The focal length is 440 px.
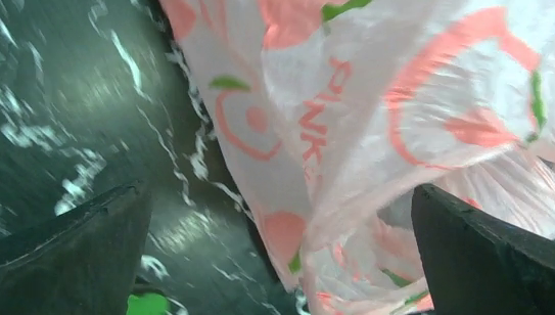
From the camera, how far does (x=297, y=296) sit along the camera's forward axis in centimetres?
42.0

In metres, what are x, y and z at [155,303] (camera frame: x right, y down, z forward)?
(-0.093, 0.112, 0.345)

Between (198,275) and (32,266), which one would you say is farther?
(198,275)

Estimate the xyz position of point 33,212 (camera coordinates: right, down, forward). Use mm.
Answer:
(-180, 40, 329)

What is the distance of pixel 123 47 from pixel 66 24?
0.04 meters

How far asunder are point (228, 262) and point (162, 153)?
111 mm

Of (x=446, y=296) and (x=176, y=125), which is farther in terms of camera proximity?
(x=176, y=125)

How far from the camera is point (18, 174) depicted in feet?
1.06

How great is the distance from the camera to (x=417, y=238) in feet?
0.47

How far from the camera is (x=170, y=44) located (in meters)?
0.37

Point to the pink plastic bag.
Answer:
[372,74]

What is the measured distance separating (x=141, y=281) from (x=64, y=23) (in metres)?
0.21

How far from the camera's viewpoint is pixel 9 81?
0.32m

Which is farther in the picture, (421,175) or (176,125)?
(176,125)

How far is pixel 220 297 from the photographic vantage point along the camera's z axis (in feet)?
1.27

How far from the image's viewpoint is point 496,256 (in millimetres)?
90

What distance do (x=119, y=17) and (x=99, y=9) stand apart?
1.5 cm

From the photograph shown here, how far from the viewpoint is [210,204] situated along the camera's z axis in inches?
15.14
